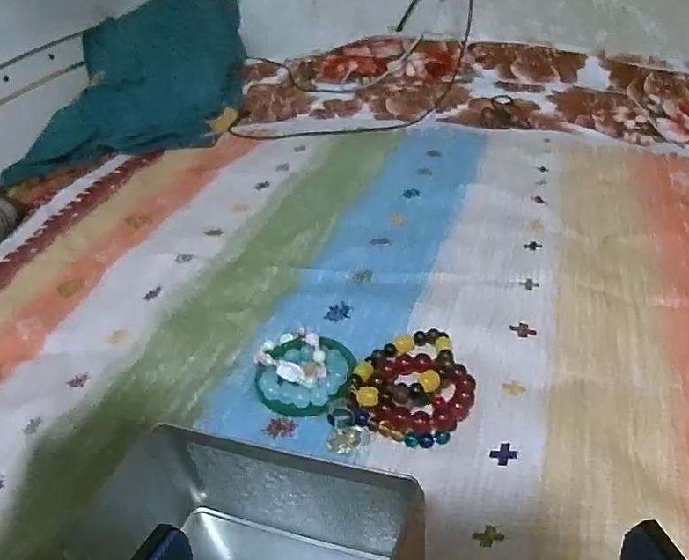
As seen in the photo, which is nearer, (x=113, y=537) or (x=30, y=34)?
(x=113, y=537)

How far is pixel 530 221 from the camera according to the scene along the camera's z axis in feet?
1.683

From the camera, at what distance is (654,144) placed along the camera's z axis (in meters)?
0.692

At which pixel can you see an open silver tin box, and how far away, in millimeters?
[275,557], 249 millimeters

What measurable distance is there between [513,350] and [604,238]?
19.6 centimetres

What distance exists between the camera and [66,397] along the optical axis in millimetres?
379

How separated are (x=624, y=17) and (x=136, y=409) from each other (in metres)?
1.024

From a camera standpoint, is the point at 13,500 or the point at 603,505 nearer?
the point at 603,505

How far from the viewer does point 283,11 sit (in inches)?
43.50

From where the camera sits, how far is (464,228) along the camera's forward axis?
0.515 m

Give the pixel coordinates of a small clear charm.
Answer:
(348, 436)

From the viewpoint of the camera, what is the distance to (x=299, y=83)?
1026 mm

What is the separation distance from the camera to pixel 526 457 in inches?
11.05

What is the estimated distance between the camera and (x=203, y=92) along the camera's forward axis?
3.150 feet

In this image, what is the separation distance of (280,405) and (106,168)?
0.704 metres

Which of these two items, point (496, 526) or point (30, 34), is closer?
point (496, 526)

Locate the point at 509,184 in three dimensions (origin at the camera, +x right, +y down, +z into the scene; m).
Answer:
(0.184, -0.114, 0.595)

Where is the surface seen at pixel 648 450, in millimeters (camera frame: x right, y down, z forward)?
(179, 95, 271)

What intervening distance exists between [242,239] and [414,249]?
18.1 cm
